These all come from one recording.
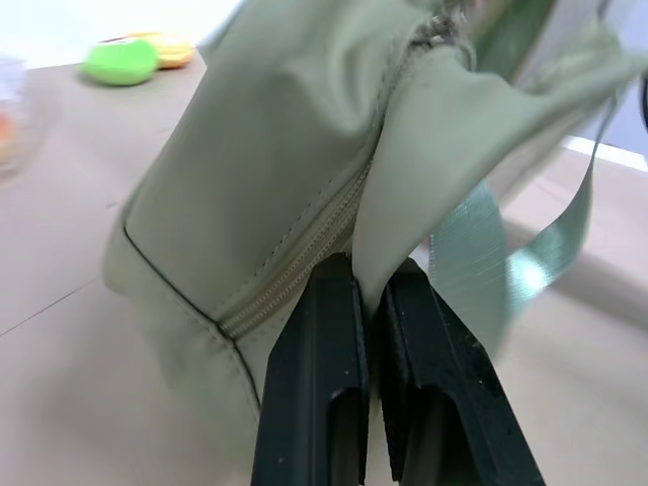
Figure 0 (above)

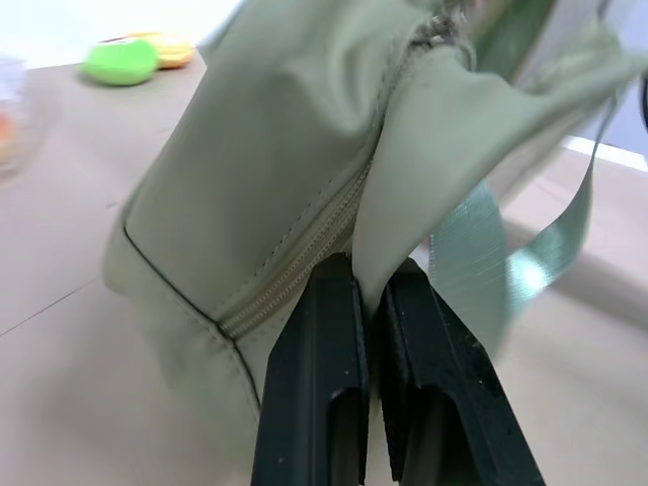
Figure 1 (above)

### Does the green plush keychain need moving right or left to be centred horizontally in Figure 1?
right

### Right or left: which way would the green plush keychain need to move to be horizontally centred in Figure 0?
right

